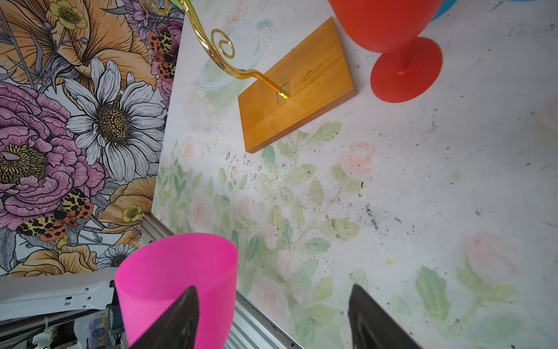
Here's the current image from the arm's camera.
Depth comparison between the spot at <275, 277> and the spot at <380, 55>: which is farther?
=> spot at <275, 277>
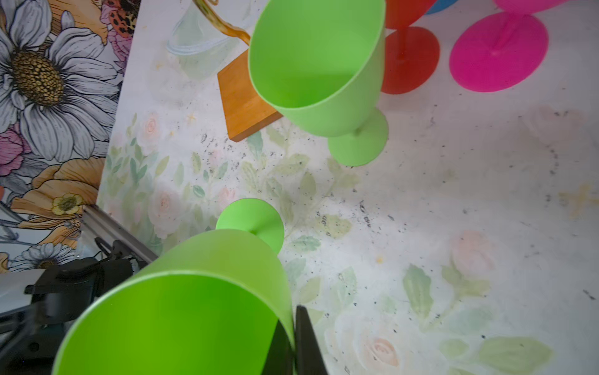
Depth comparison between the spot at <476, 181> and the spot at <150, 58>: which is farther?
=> spot at <150, 58>
